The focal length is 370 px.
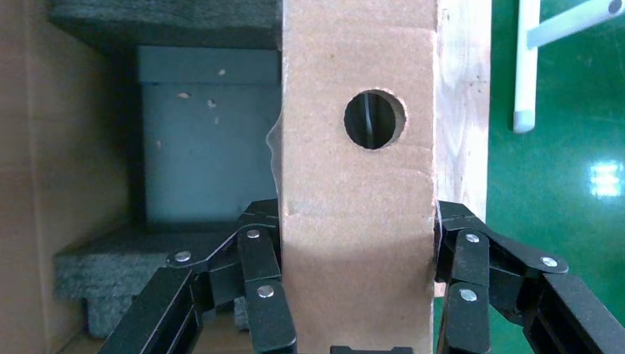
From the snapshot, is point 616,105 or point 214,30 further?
point 616,105

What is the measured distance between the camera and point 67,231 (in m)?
0.37

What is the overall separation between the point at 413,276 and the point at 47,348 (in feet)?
1.21

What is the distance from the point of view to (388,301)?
0.12 metres

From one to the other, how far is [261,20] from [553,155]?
3.896ft

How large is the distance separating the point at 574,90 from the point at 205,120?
1235mm

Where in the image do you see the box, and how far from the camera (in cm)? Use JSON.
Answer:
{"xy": [358, 183], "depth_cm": 11.6}

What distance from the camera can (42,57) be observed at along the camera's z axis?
345 millimetres

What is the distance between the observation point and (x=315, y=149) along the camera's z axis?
0.12 m

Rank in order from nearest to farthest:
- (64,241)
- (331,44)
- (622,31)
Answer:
(331,44), (64,241), (622,31)

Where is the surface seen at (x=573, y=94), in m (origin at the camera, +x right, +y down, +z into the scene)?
(0.855, -0.270, 1.161)

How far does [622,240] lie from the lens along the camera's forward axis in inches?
49.82

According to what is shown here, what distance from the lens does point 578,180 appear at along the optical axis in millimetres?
1210

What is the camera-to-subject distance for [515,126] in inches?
45.50

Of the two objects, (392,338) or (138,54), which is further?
(138,54)

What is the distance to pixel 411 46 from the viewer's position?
0.11m

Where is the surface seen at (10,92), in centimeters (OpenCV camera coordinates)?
(-24.4, -6.8, 31.0)

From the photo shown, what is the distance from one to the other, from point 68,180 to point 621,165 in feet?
5.12
